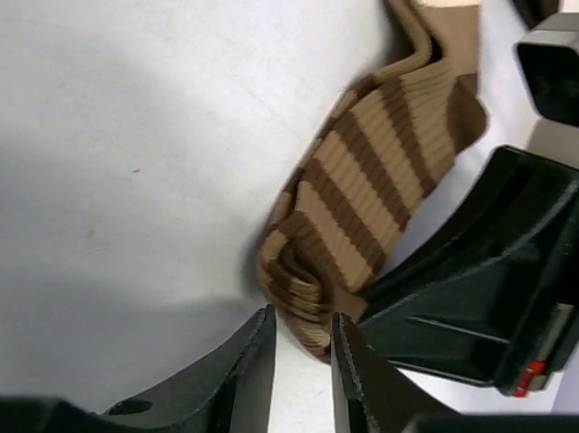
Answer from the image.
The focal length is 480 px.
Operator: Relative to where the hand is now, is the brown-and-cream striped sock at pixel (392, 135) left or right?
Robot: right
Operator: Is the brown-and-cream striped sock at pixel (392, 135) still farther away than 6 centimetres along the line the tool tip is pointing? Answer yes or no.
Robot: yes
